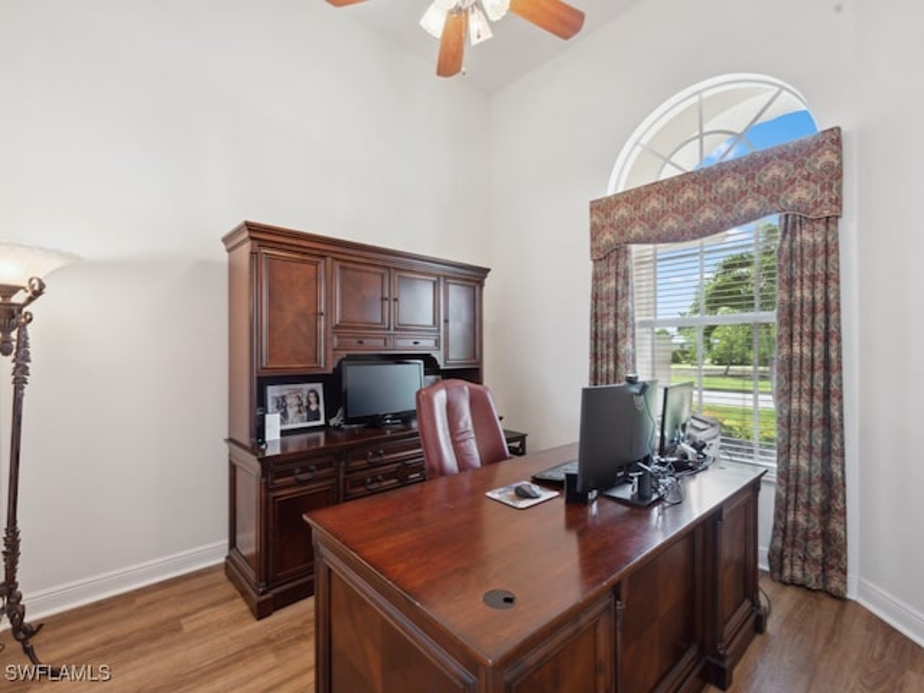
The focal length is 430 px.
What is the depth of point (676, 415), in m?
2.163
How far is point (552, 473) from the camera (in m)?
1.910
